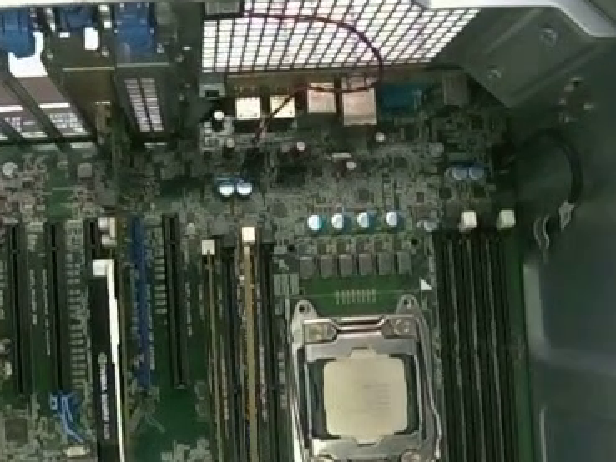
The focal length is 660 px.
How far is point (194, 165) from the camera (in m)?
0.356
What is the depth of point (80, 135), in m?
0.347
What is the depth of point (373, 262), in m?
0.352
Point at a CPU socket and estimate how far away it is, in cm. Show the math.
Position in the image: (363, 411)
Edge pixels: (291, 400), (433, 386)
Size in pixels = √((433 - 291)² + (400 - 386)²) = 143 px
Actual size ≈ 7.6 cm
Distance = focal length · actual size / size in pixels = 660 · 7.6 / 143 = 35.1 cm
